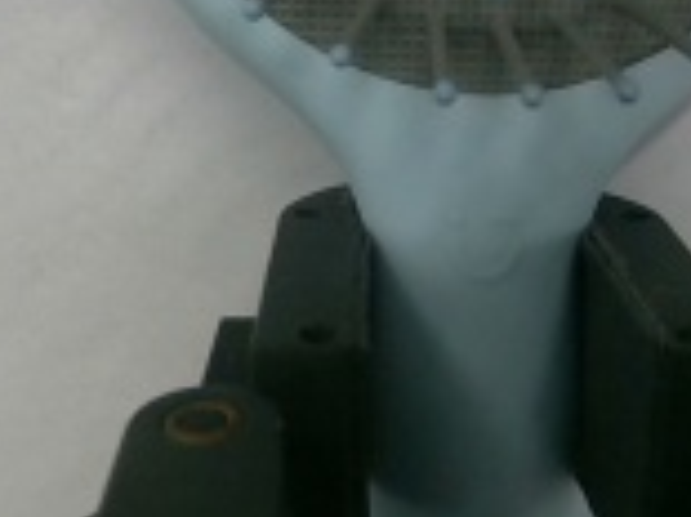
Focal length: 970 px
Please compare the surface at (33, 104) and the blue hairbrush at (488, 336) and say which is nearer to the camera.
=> blue hairbrush at (488, 336)
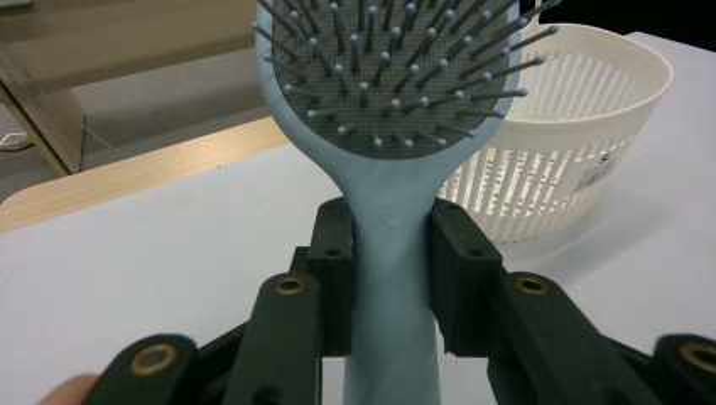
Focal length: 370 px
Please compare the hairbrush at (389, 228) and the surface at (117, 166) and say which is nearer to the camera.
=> hairbrush at (389, 228)
